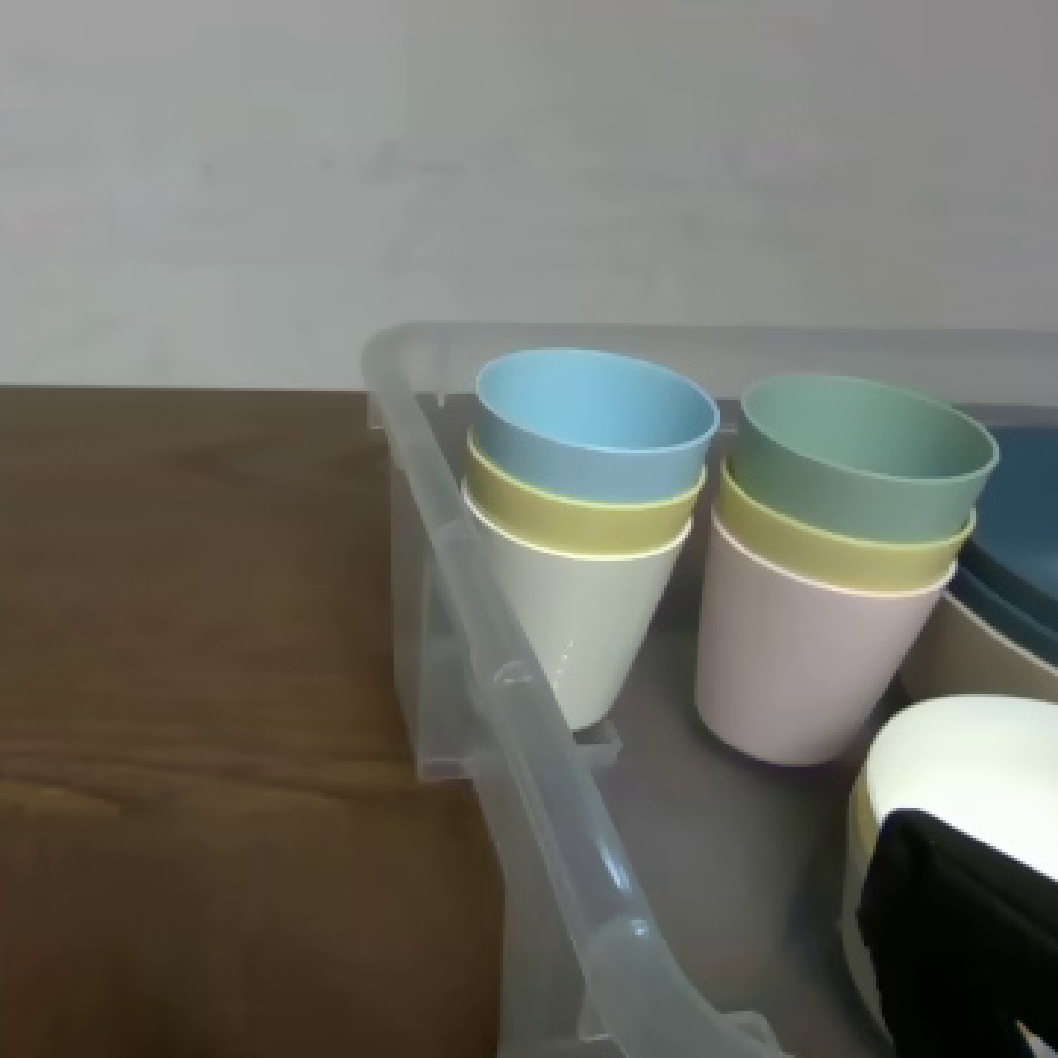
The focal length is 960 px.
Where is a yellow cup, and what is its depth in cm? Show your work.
Pixel: (859, 562)
Edges: (718, 508), (950, 561)
Size in pixels = √((950 - 718)² + (561 - 508)²) = 238 px
True size ≈ 6.8 cm
Distance = focal length · true size / size in pixels = 960 · 6.8 / 238 = 27.4 cm
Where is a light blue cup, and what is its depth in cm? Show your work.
Pixel: (592, 395)
Edges: (477, 426), (718, 426)
Size in pixels = 718 - 477 = 241 px
True size ≈ 7.4 cm
Distance = focal length · true size / size in pixels = 960 · 7.4 / 241 = 29.5 cm
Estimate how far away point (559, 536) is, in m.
0.29
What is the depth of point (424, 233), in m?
0.57
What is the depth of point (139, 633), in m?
0.40
